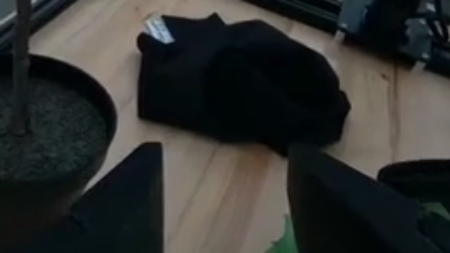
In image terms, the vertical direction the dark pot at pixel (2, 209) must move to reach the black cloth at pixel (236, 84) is up.
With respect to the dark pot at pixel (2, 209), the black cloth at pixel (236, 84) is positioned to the right in the frame.
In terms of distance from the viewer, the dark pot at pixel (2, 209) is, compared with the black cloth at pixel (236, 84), closer.
